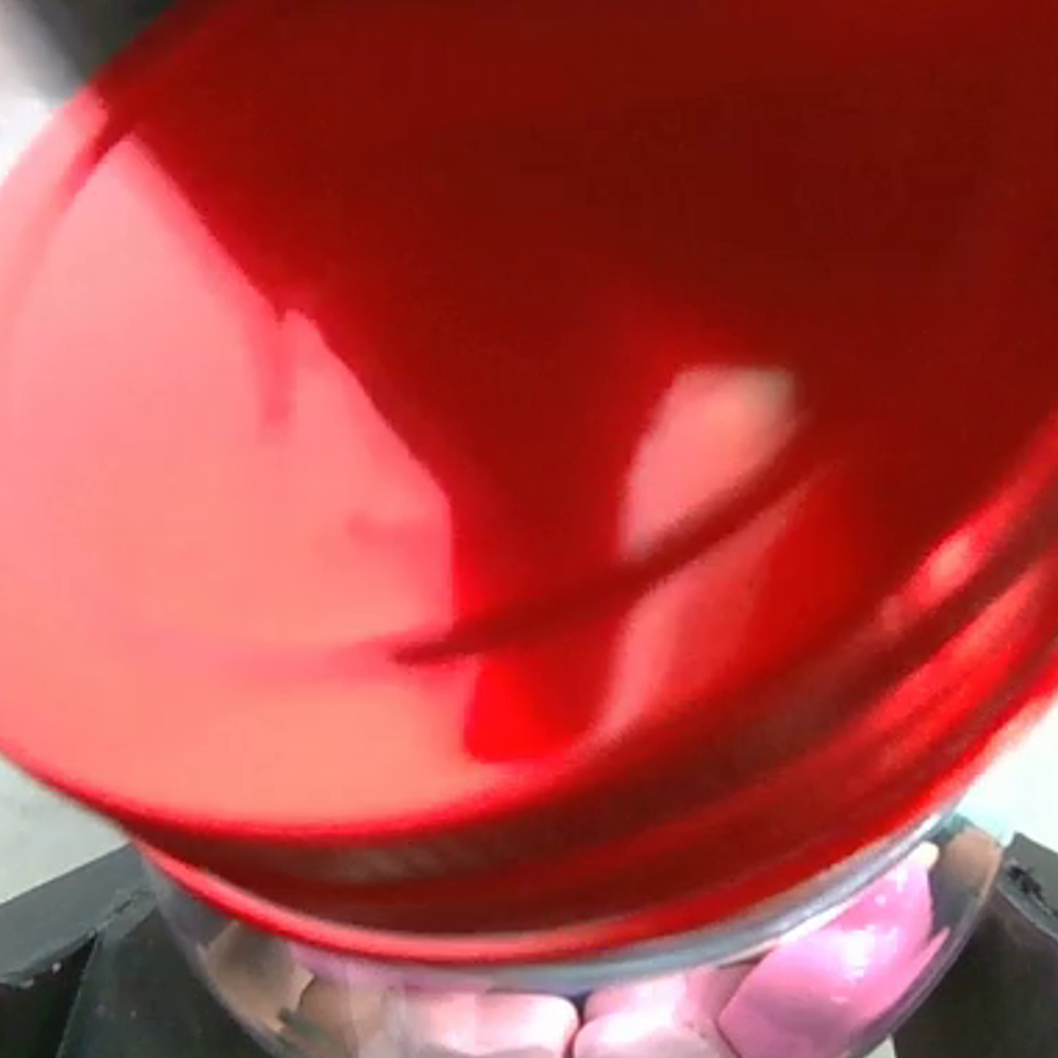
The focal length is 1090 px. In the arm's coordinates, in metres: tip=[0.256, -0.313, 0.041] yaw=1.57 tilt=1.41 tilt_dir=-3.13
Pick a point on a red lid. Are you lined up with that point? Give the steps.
Red lid: pixel (523, 454)
Spot straight below the gripper: (584, 782)
Offset right in the picture ≈ 0.005 m, ignoring height (the point only appears left of the landing spot because of the viewpoint)
Offset up in the picture ≈ -0.027 m, ignoring height (the point only appears above the landing spot because of the viewpoint)
Picture right, in the arm's axes = (cos(yaw), sin(yaw)) = (cos(1.57), sin(1.57)) = (0.001, 1.000)
Picture up, in the arm's axes = (-sin(yaw), cos(yaw)) = (-1.000, 0.001)
Move = offset right * picture right + offset up * picture up = 0.005 * (0.001, 1.000) + (-0.027) * (-1.000, 0.001) = (0.027, 0.005) m
Goal = tip + move = (0.256, -0.313) + (0.027, 0.005) = (0.283, -0.308) m
Distance to move = sqrt(0.027^2 + 0.005^2) = 0.027 m
Lined up (within 0.02 m)? 0.027 >= 0.02, so no
